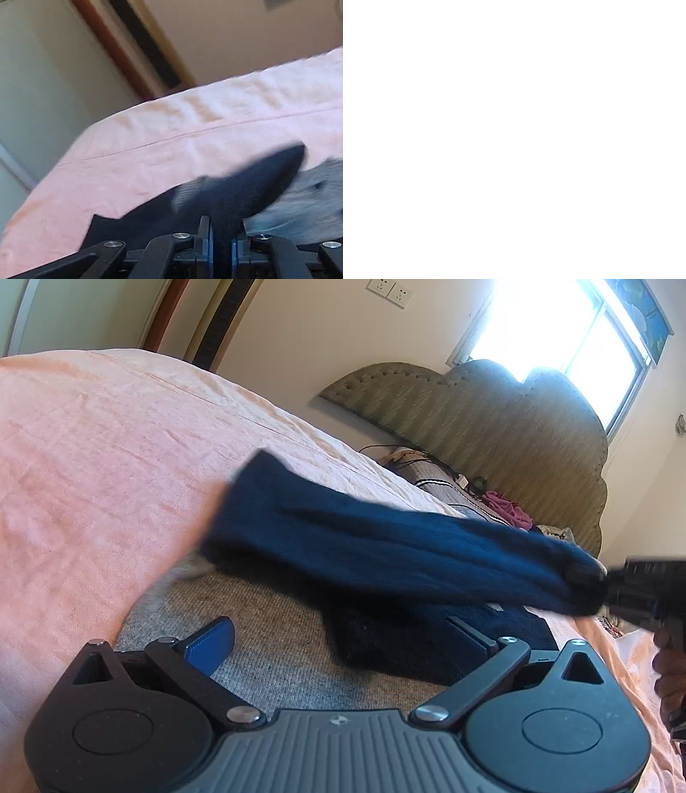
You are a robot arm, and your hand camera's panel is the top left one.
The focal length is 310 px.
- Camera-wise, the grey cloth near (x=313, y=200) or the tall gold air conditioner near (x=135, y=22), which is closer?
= grey cloth
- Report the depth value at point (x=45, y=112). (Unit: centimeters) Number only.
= 111.1
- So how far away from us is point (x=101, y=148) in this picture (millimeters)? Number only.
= 654
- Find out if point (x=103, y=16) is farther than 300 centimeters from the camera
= No
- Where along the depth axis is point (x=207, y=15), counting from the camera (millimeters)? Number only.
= 1167
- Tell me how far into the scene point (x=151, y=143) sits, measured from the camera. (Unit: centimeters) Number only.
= 53.6
